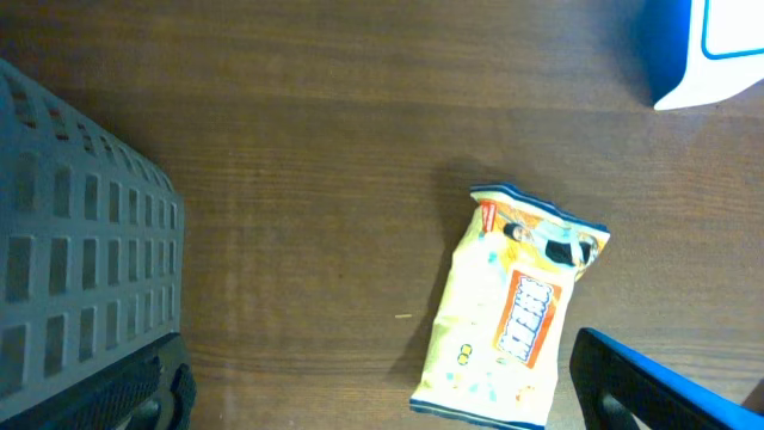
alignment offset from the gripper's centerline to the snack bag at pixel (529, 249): 0.127 m right, then 0.103 m down
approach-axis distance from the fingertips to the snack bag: 0.221 m
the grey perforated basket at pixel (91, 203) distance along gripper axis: 0.113 m
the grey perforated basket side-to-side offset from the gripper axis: 0.154 m left
